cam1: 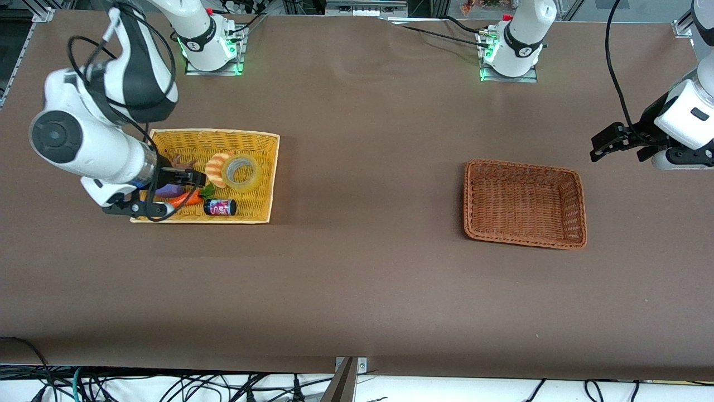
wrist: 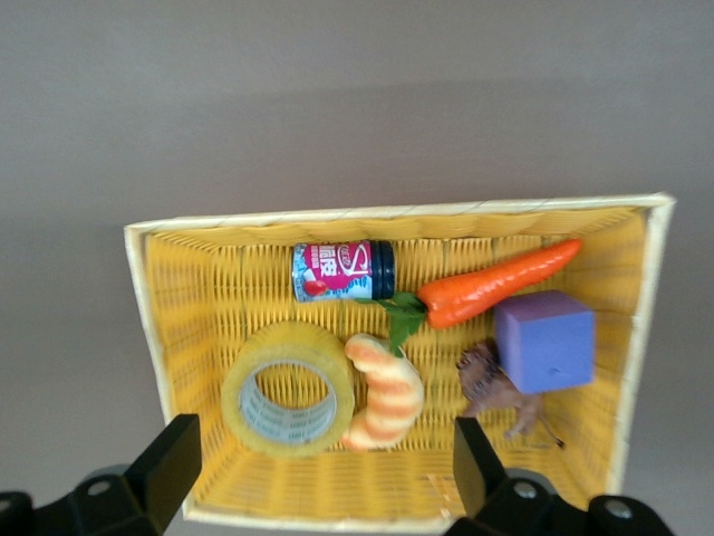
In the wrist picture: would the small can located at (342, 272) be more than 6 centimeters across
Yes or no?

No.

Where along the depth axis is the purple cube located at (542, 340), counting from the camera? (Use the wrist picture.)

33.6 centimeters.

